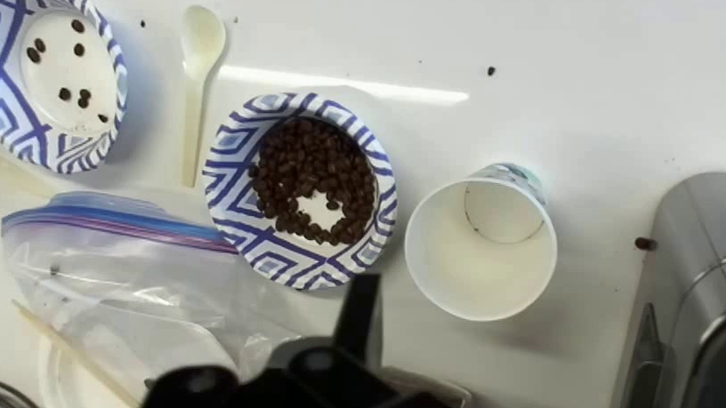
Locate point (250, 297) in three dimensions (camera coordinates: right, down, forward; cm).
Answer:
(-9.2, 7.8, 55.4)

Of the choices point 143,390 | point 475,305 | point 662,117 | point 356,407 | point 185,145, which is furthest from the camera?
point 143,390

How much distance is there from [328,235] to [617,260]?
0.223 m

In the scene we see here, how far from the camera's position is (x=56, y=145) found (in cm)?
58.2

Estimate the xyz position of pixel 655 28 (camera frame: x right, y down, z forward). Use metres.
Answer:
(0.191, -0.116, 0.414)

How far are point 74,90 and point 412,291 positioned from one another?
0.329m

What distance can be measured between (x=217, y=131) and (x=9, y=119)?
18.1 cm

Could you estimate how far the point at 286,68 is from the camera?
1.668ft

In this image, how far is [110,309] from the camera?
23.82 inches

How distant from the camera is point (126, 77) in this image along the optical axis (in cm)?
51.7

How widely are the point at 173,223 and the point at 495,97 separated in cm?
27.7

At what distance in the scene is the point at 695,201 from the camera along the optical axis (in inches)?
14.43

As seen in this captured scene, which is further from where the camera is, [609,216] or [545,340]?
[545,340]

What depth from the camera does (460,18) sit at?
456 mm

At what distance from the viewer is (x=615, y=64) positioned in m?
0.427

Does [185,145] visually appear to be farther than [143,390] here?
No

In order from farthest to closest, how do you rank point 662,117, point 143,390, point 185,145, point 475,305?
point 143,390, point 185,145, point 662,117, point 475,305

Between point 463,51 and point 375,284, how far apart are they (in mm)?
346

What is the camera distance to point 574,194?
1.493 feet

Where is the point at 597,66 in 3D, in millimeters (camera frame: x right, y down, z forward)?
(158, -93, 431)

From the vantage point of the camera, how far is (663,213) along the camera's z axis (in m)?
0.407

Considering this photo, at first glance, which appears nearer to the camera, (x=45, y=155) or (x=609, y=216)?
(x=609, y=216)

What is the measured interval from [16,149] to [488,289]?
41.2 cm
